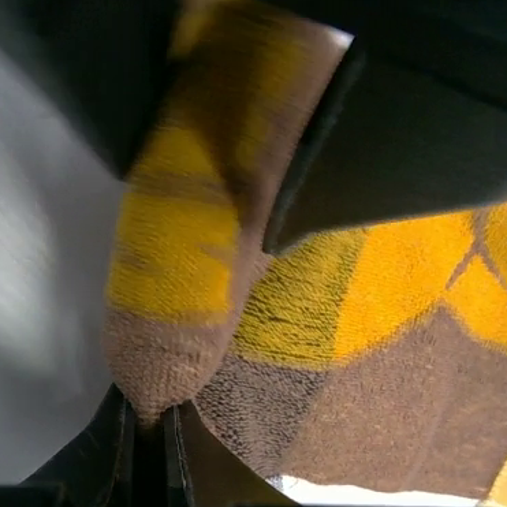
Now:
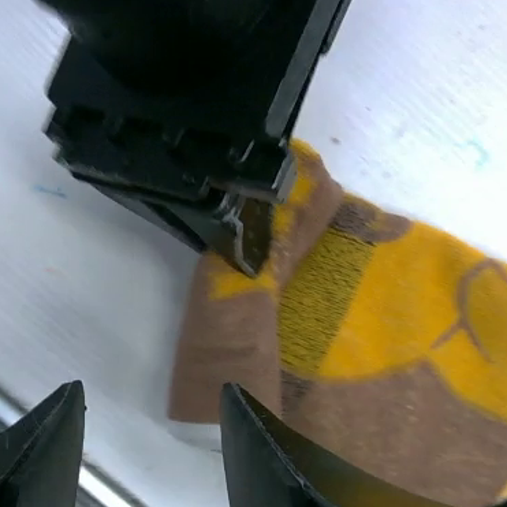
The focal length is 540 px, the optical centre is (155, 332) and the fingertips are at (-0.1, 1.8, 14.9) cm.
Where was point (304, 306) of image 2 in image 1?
[310, 272]
